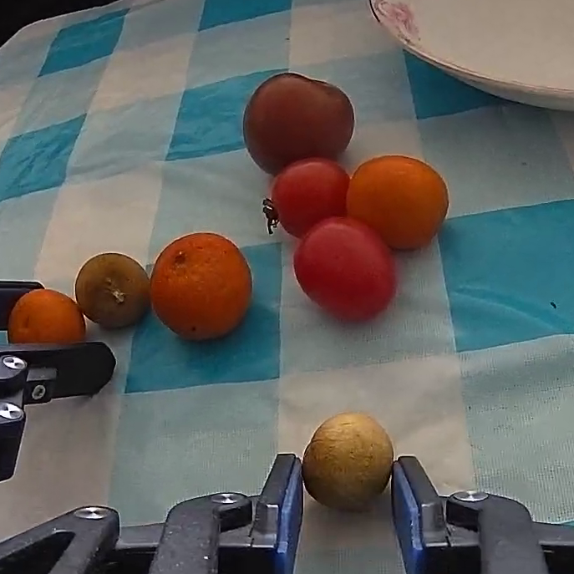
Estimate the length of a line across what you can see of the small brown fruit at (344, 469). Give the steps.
Real size ≈ 2.6 cm
Edges: (326, 506), (371, 417)
Size in pixels = √((371 - 326)² + (506 - 417)²) = 100 px
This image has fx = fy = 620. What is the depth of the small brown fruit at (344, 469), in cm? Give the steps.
Distance = focal length · real size / size in pixels = 620 · 2.6 / 100 = 16.1 cm
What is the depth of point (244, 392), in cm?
19.4
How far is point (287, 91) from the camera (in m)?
0.215
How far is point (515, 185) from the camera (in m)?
0.219
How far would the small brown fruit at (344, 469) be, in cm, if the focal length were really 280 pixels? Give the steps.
Distance = focal length · real size / size in pixels = 280 · 2.6 / 100 = 7.3 cm
